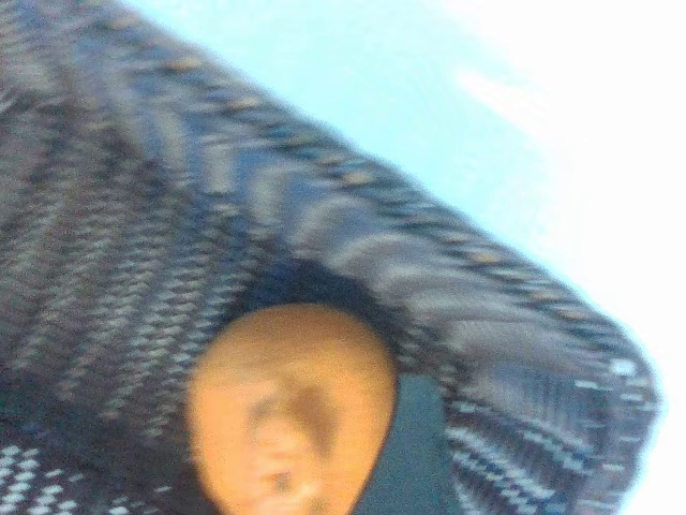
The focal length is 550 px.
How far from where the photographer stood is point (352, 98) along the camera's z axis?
0.204 m

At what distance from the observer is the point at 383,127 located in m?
0.204

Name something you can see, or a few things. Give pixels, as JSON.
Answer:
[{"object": "orange", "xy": [291, 398]}]
